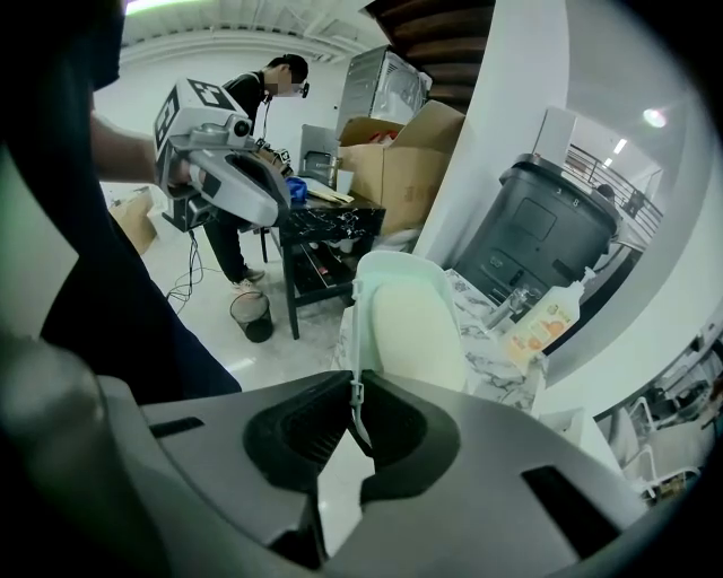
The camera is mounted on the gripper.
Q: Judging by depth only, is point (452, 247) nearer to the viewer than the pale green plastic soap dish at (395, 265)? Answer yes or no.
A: no
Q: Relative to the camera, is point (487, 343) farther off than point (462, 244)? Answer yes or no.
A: no
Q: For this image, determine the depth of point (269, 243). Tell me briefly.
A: It's roughly 71.1 in from the lens.
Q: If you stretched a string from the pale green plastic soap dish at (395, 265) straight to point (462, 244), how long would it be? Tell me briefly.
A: Around 48.3 in, point to point.
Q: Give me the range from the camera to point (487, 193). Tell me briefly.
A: Around 32.9 in.
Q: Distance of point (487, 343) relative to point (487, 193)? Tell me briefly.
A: Looks like 37.0 in.
